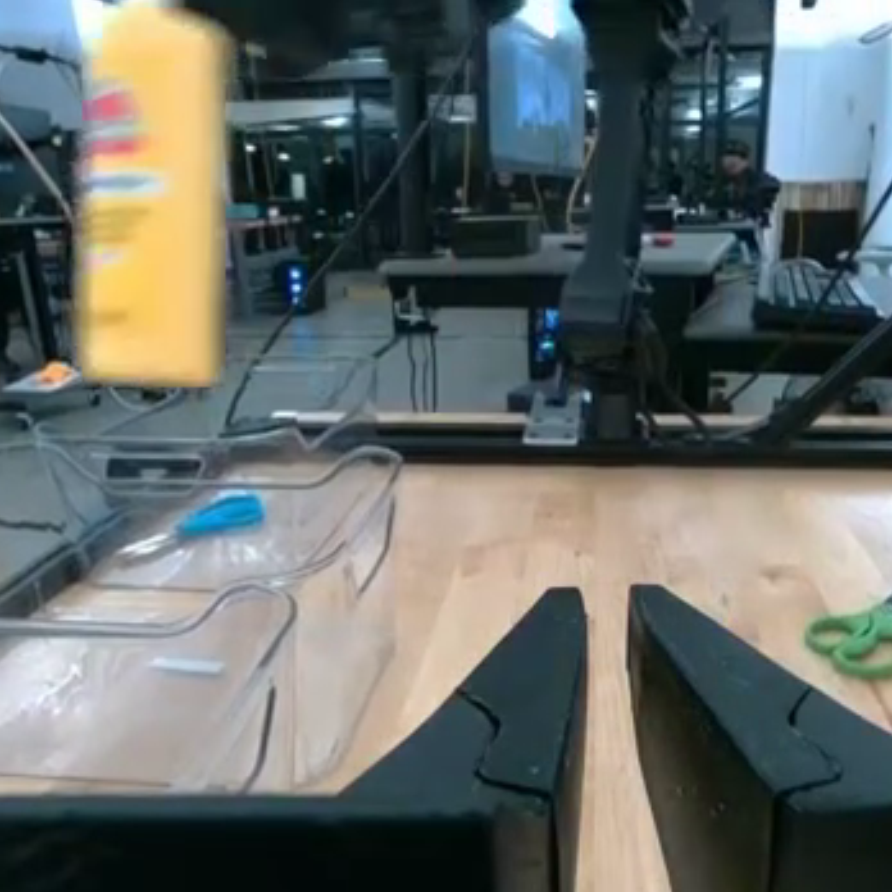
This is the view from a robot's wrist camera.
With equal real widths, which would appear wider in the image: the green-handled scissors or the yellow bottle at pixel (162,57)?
the yellow bottle
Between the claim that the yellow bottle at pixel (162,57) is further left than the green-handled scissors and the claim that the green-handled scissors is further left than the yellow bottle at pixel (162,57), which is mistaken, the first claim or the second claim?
the second claim
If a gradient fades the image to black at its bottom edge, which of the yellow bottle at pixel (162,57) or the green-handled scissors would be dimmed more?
the green-handled scissors
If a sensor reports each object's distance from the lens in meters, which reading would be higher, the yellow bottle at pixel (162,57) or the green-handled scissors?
the green-handled scissors
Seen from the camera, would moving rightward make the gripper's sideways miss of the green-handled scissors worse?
no
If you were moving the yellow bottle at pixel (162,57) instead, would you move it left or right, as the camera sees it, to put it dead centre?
right
